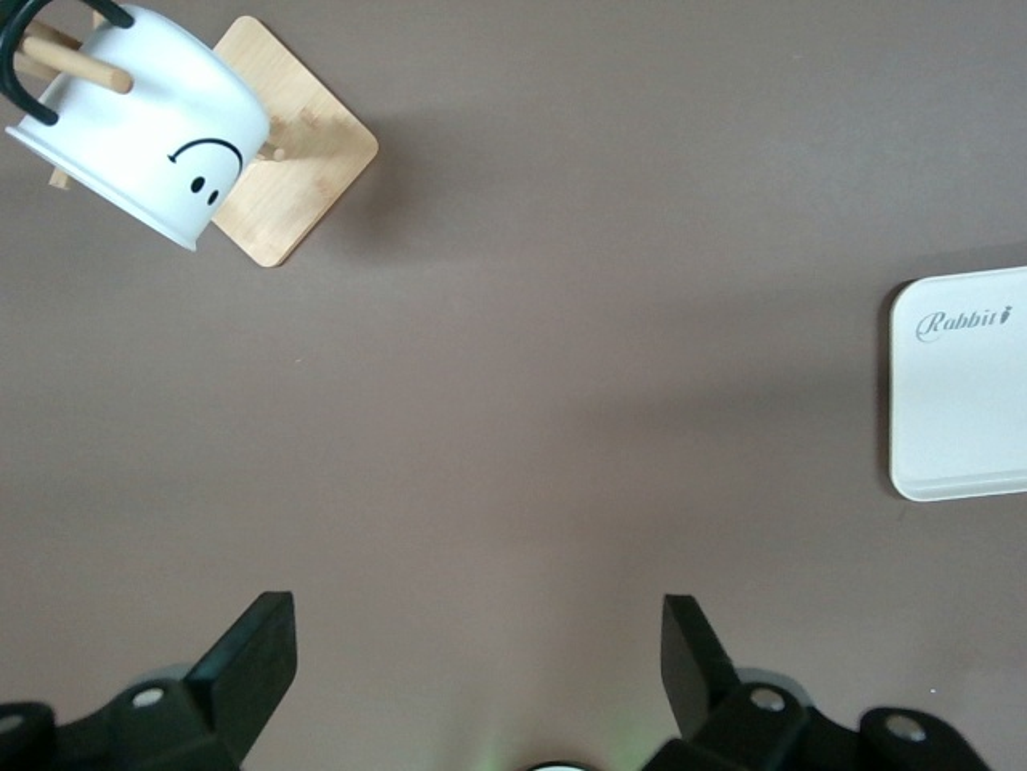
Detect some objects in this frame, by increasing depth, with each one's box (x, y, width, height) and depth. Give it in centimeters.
- white mug: [6, 5, 264, 246]; 29.8 cm
- wooden mug rack: [14, 16, 365, 251]; 56.0 cm
- white plastic box: [891, 268, 136, 233]; 58.8 cm

